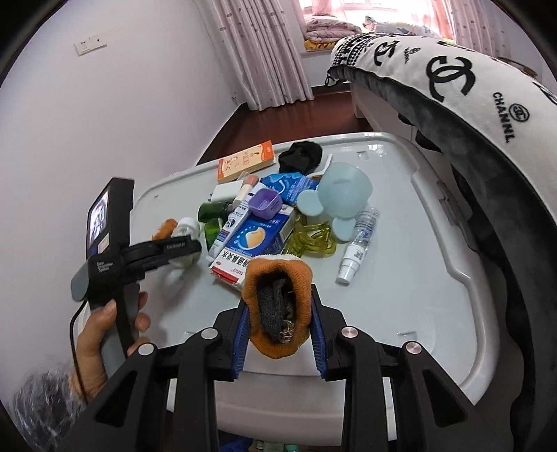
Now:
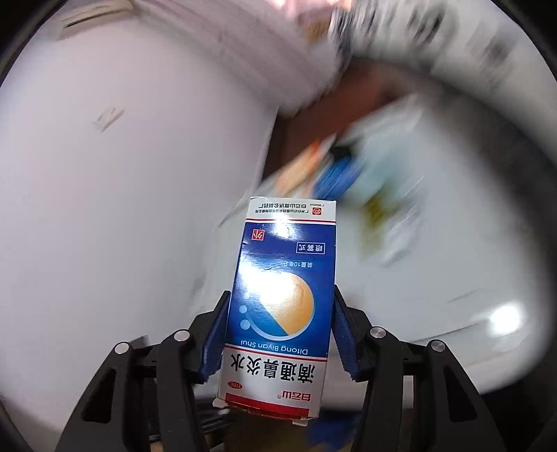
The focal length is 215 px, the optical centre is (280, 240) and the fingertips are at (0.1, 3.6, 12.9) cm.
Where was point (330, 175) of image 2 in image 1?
[283, 177]
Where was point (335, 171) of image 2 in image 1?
[289, 175]
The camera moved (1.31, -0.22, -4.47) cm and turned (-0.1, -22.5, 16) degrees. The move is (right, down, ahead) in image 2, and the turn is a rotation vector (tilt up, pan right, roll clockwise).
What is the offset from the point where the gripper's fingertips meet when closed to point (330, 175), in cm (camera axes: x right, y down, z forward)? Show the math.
Same point in image 1: (283, 177)
Lens distortion: too large to triangulate
Depth by eye ~ 31.7 cm
Right of the camera ~ 7.7 cm
Down from the camera ~ -10.1 cm
Offset = (right, down, depth) - fingertips = (7.7, -10.1, 31.7) - (0.1, 3.6, 12.9) = (7.6, -13.7, 18.8) cm
Between the fingers? no
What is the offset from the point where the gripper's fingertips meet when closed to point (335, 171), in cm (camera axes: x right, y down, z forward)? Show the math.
Same point in image 1: (289, 175)
Lens distortion: too large to triangulate
Depth by eye ~ 31.2 cm
Right of the camera ~ 8.4 cm
Down from the camera ~ -10.6 cm
Offset = (right, down, depth) - fingertips = (8.4, -10.6, 31.2) - (0.1, 3.6, 12.9) = (8.3, -14.2, 18.3) cm
Between the fingers? no
